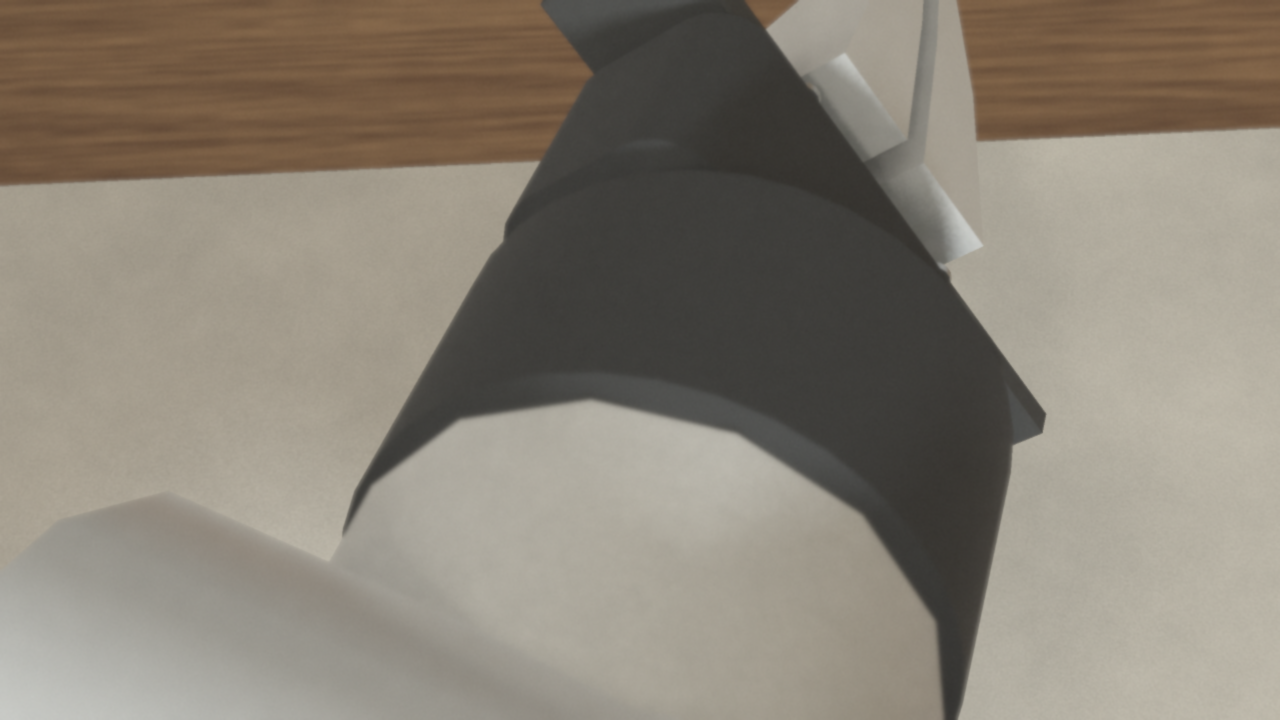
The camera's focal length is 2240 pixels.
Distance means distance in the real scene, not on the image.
| straight-line distance the spot at (25,656) to the spot at (1040,431) | 19.2 cm |
| lens-to-spot at (585,347) distance | 24.3 cm |
| the spot at (911,501) camera distance | 24.2 cm |
